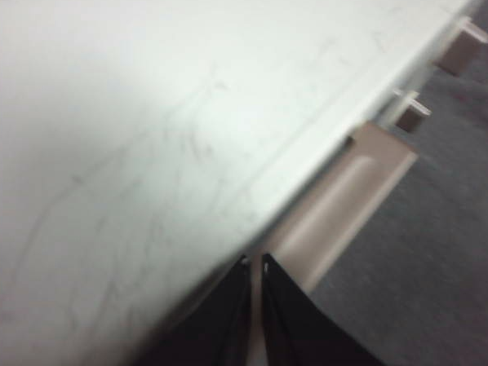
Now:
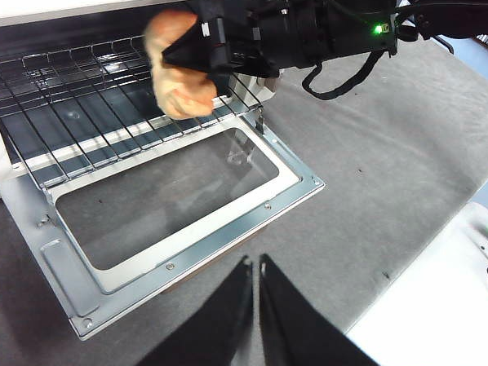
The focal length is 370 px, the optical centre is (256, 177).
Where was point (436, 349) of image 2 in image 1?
out of view
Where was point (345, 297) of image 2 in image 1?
out of view
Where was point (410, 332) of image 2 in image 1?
out of view
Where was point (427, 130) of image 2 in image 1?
out of view
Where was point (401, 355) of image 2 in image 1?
out of view
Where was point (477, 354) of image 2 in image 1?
out of view
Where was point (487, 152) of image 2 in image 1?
out of view
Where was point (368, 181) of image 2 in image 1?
out of view
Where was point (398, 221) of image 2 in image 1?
out of view
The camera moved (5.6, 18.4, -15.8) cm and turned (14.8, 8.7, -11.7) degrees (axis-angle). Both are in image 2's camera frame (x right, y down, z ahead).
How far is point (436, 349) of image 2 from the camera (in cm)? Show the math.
Match in image 1: out of view, so can't triangulate
Estimated depth ≈ 39.4 cm
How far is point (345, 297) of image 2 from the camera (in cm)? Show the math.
Match in image 1: out of view, so can't triangulate
Estimated depth ≈ 40.2 cm
